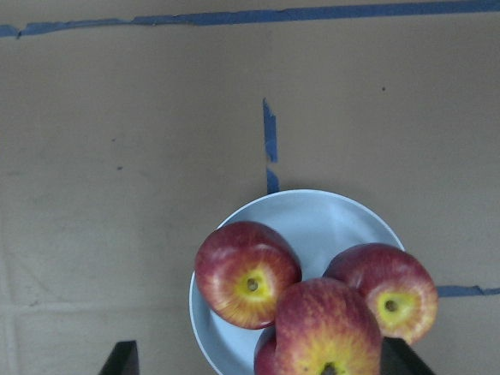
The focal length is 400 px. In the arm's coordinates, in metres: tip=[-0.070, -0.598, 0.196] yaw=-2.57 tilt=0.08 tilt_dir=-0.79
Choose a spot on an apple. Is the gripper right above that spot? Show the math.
Apple: pixel (246, 263)
Going straight down, the gripper lands at: (248, 285)
Offset right in the image: about -0.001 m
Offset up in the image: about 0.015 m
Image right, in the arm's axes = (cos(yaw), sin(yaw)) = (cos(-2.57), sin(-2.57)) = (-0.841, -0.541)
Image up, in the arm's axes = (-sin(yaw), cos(yaw)) = (0.541, -0.841)
Move = offset right * image right + offset up * image up = -0.001 * (-0.841, -0.541) + 0.015 * (0.541, -0.841) = (0.009, -0.012) m
Target = tip + move = (-0.070, -0.598) + (0.009, -0.012) = (-0.061, -0.610) m
Distance to move = sqrt(0.009^2 + (-0.012)^2) = 0.015 m
Lined up (within 0.02 m)? 0.015 < 0.02, so yes
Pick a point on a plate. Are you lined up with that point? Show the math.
Plate: pixel (322, 223)
Going straight down, the gripper lands at: (248, 285)
Offset right in the image: about 0.065 m
Offset up in the image: about 0.036 m
Image right, in the arm's axes = (cos(yaw), sin(yaw)) = (cos(-2.57), sin(-2.57)) = (-0.841, -0.541)
Image up, in the arm's axes = (-sin(yaw), cos(yaw)) = (0.541, -0.841)
Move = offset right * image right + offset up * image up = 0.065 * (-0.841, -0.541) + 0.036 * (0.541, -0.841) = (-0.035, -0.065) m
Target = tip + move = (-0.070, -0.598) + (-0.035, -0.065) = (-0.105, -0.663) m
Distance to move = sqrt((-0.035)^2 + (-0.065)^2) = 0.074 m
Lined up (within 0.02 m)? 0.074 >= 0.02, so no
